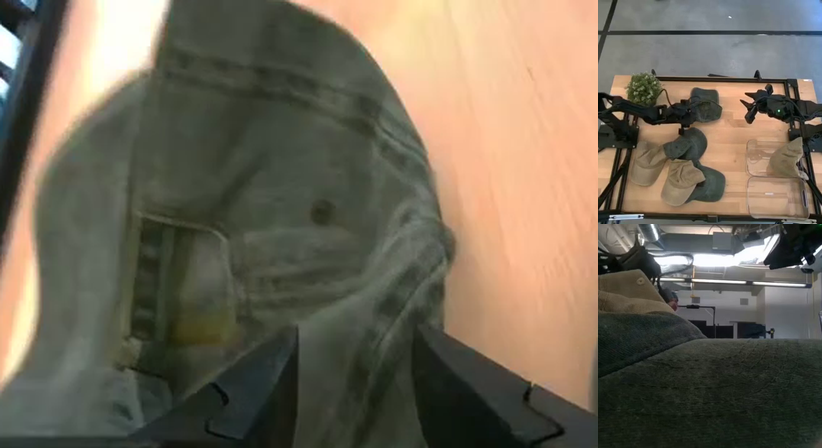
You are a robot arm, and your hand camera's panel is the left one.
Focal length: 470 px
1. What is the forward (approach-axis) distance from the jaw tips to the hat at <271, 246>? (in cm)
7.8cm.
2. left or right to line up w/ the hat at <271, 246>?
Left.
